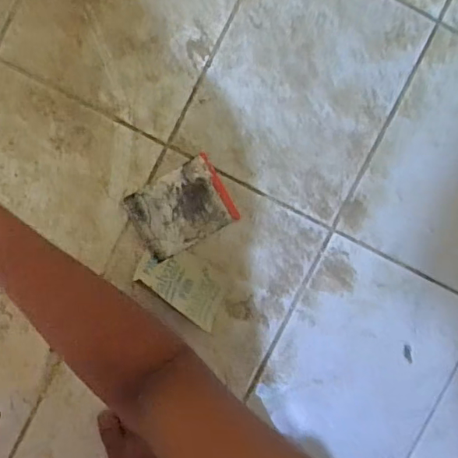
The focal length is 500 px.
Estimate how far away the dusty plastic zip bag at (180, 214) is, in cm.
53.0
